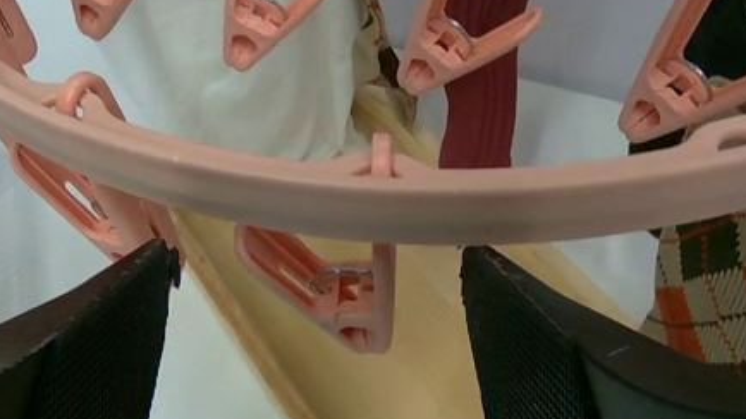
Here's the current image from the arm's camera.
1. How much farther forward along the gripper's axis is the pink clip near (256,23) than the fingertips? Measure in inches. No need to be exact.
3
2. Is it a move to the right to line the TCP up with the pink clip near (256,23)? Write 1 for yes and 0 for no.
0
